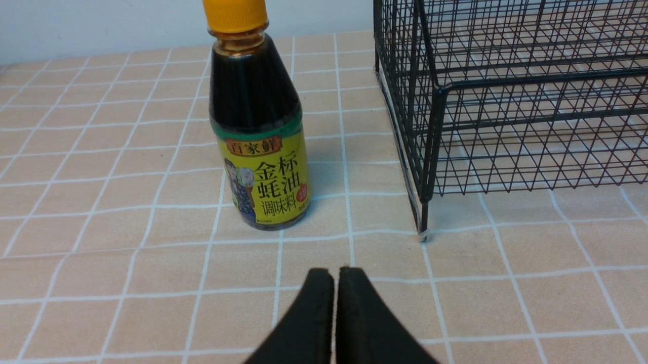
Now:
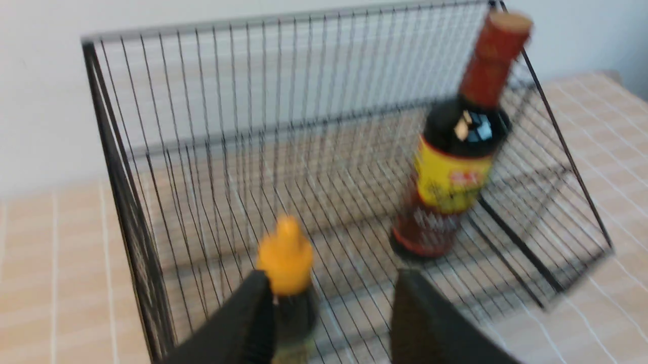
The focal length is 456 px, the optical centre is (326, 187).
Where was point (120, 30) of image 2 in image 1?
out of view
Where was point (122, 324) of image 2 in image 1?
[337, 97]
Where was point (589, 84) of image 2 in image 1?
out of view
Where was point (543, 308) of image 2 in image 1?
out of view
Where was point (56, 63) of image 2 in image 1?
out of view
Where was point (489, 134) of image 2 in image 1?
out of view
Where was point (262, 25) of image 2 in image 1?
out of view
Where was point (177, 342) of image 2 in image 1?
on the gripper
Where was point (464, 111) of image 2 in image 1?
out of view
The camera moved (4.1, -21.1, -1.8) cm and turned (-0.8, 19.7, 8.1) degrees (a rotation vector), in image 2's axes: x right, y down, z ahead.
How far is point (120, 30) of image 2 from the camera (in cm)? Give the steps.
Match in image 1: out of view, so can't triangulate
Depth by eye ≈ 40.8 cm
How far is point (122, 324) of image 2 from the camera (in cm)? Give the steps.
Match in image 1: (337, 97)
Lens distortion: small
With the camera's turn undone = (337, 97) rotated by (0.8, -19.7, -8.1) degrees = (161, 96)
Parallax in y = 96 − 324 = -228 px
Pixels from centre = 96 − 187 = -91 px
Depth = (focal length × move down − pixels from centre × move ahead) / parallax = (456 × (-21.1) − (-91) × (-1.8)) / (-228) = (-9621.6 − 163.8) / (-228) = -9785.4 / (-228) = 42.9 cm
